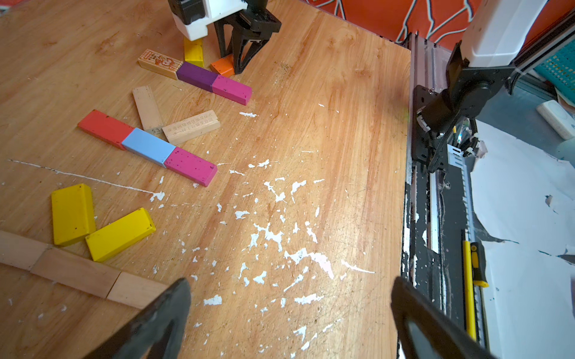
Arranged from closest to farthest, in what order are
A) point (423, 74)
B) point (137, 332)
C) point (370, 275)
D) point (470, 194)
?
point (137, 332) < point (370, 275) < point (470, 194) < point (423, 74)

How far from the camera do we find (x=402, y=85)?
1.525 ft

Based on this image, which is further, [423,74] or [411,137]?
[423,74]

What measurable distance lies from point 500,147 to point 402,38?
1.255 feet

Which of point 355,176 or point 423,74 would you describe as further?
point 423,74

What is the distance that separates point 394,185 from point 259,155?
0.23m

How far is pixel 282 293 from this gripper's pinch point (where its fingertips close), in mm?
175

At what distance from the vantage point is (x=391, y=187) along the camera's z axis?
0.34 m

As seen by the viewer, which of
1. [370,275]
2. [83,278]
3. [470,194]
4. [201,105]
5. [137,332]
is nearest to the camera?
[137,332]

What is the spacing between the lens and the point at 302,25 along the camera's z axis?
0.48m

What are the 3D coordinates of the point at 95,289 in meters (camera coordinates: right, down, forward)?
(-0.197, 0.110, 0.203)

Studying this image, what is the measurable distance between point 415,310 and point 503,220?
44.3 cm

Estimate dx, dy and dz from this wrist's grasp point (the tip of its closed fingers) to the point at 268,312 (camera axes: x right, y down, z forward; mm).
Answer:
(-27, 102, 140)

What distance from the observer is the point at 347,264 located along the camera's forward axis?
276 mm

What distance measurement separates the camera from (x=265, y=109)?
355mm

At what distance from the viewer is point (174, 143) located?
0.29 m

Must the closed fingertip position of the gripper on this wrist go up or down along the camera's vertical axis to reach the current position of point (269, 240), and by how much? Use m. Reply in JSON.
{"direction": "down", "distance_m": 0.034}

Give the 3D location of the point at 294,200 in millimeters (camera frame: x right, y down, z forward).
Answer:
(5, 37, 298)

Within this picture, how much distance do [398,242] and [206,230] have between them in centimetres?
27.5

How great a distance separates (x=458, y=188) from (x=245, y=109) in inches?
16.13

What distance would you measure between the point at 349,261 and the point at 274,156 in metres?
0.18

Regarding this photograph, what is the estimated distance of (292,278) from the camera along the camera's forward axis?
25.5cm

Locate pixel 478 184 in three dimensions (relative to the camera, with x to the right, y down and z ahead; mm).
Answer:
(359, 20, 386)

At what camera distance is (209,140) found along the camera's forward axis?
307 millimetres

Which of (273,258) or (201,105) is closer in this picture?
(273,258)

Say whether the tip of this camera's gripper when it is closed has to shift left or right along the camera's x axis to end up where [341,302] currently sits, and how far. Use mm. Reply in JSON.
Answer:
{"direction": "right", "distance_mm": 64}

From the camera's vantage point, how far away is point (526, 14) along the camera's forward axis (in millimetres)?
250
